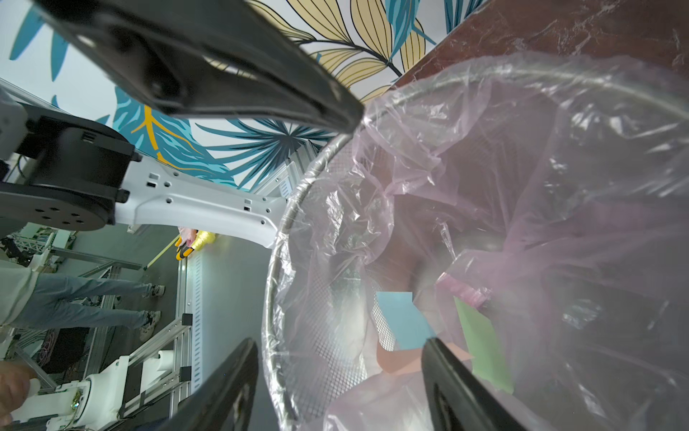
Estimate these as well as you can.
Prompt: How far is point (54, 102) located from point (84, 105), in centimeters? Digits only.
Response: 4.1

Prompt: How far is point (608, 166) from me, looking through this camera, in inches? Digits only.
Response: 4.4

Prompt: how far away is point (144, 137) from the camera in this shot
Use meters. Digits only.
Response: 0.532

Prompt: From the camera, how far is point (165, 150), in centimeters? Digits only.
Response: 56.7

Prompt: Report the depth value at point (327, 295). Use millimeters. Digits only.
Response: 203

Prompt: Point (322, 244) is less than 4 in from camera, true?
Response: No

